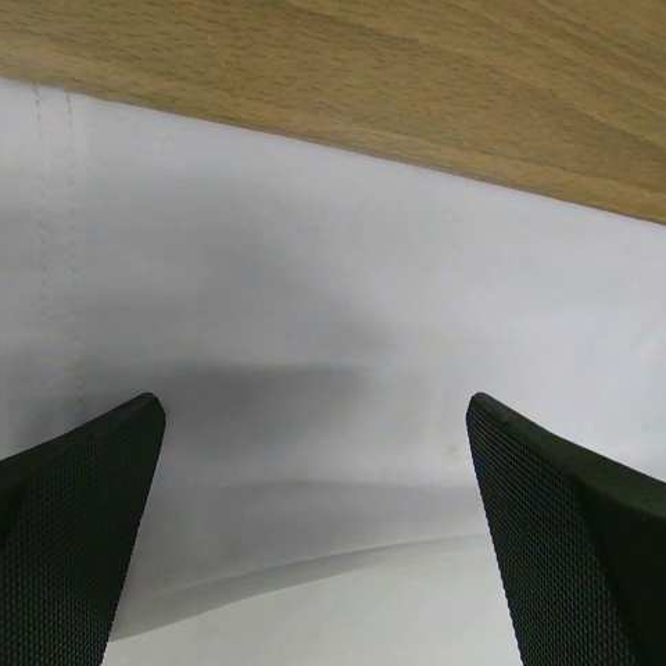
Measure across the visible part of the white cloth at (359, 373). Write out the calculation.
Physical size ≈ 13.9 cm
Edges: (317, 577), (403, 165)
Size in pixels = √((403 − 317)² + (577 − 165)²) = 421 px
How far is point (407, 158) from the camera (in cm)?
16.6
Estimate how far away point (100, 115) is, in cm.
13.2
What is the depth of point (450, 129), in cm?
17.0
